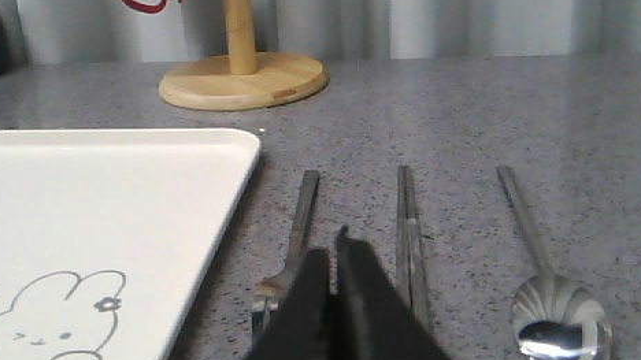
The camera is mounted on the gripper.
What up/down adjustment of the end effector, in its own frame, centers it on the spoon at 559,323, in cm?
10.1 cm down
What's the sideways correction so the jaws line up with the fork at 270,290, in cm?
2.8 cm to the left
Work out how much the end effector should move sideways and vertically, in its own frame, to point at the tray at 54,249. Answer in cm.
14.4 cm to the left, 11.9 cm down
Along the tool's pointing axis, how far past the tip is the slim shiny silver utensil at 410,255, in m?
Approx. 0.188 m
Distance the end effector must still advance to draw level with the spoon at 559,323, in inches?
Approx. 4.9 in
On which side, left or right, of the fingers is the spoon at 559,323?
Right
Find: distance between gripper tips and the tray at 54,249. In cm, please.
Approx. 27.6 cm
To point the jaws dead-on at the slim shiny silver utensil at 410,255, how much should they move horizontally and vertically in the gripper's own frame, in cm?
3.7 cm to the right, 11.2 cm down
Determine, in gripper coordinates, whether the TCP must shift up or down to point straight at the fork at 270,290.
Down
